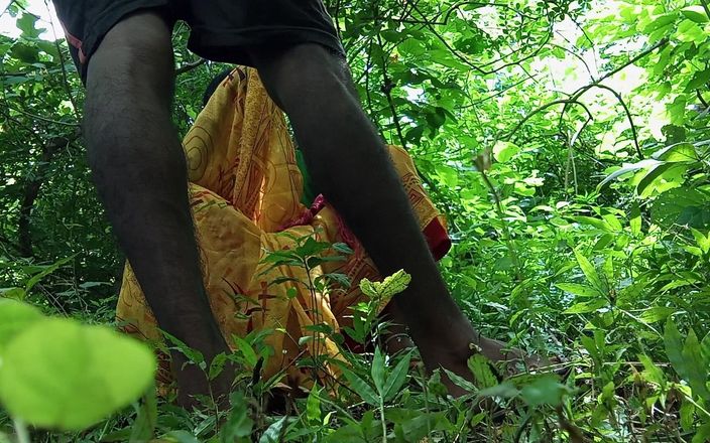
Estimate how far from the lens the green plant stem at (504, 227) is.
Somewhere near 1.63 m.

